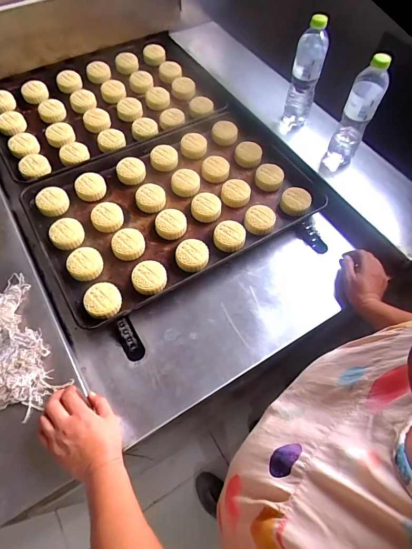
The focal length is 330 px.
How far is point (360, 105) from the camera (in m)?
0.70
